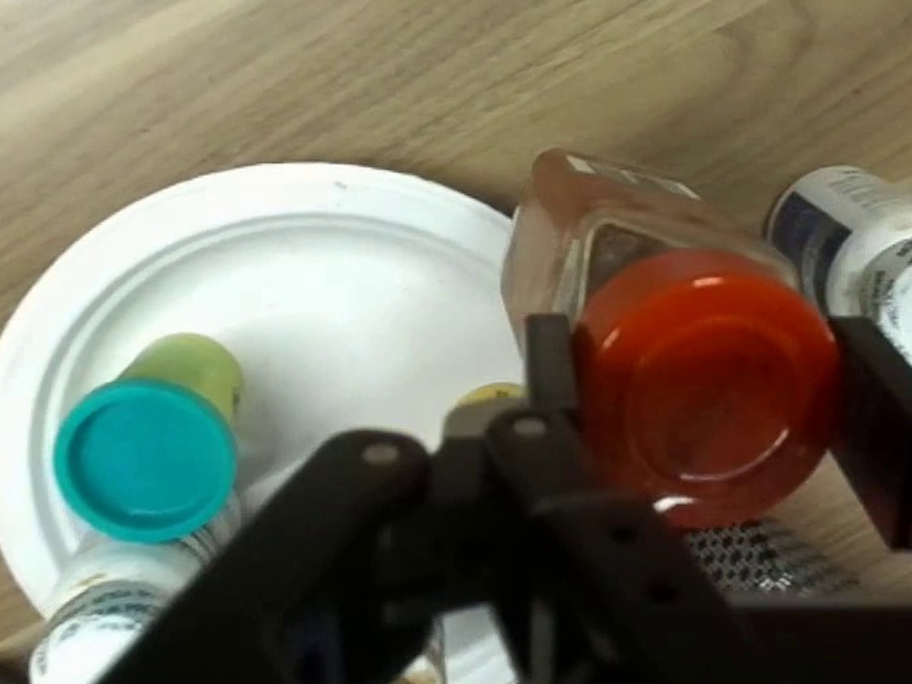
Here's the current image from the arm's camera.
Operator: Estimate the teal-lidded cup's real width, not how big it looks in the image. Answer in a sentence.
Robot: The teal-lidded cup measures 6.1 centimetres across.
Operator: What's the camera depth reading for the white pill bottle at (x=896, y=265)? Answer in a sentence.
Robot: The white pill bottle at (x=896, y=265) is at a depth of 25.9 centimetres.
